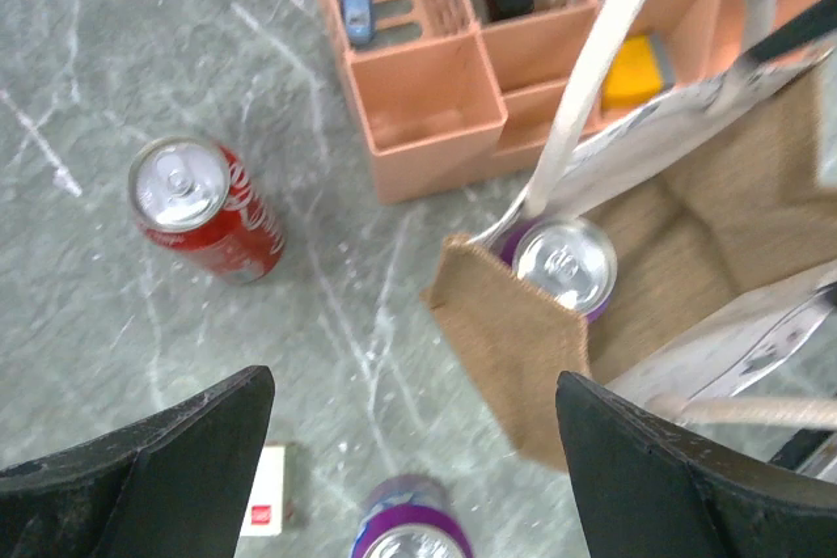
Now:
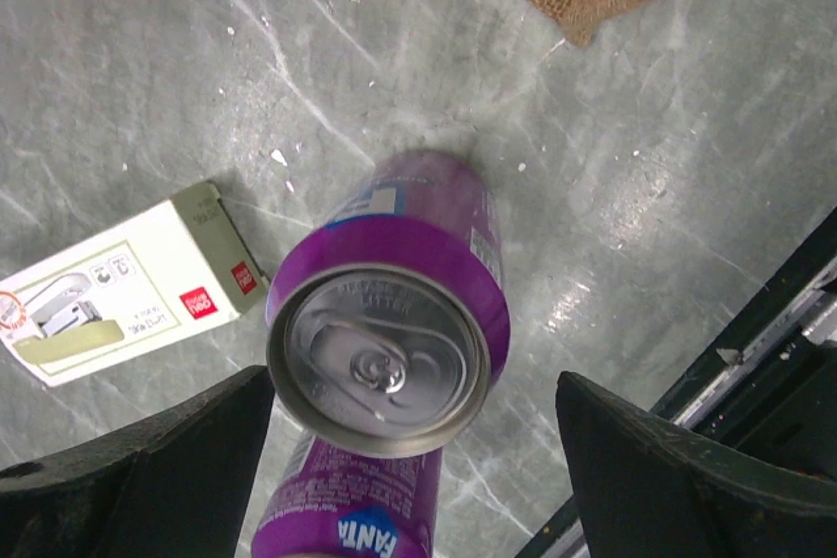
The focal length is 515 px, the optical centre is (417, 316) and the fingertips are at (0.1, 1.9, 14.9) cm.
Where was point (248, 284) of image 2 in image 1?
[289, 514]
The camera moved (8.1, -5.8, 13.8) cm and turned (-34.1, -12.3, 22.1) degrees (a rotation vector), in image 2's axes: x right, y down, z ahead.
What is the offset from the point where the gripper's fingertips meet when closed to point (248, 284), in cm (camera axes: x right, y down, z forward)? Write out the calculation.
Match in image 1: (289, 514)
Lens distortion: small
Without the rotation = (289, 514) rotated by (34.1, 12.3, -22.1) degrees = (426, 212)
Disparity in x = 426 - 248 = 178 px
Pixels from centre = 426 - 417 = 9 px
Depth = (focal length * move right - pixels from centre * move ahead) / disparity = (515 * 8.1 - 9 * 13.8) / 178 = (4171.5 - 124.2) / 178 = 4047.3 / 178 = 22.7 cm
Right of the camera = (x - centre x) * depth / focal length = (248 - 417) * 22.7 / 515 = -7.4 cm
Down from the camera = (y - centre y) * depth / focal length = (284 - 316) * 22.7 / 515 = -1.4 cm
From the fingertips = (right, down, depth) - fingertips = (-7.4, -1.4, 22.7) - (0.1, 1.9, 14.9) = (-7.5, -3.3, 7.8) cm
Would closing now pinch that exact spot? no
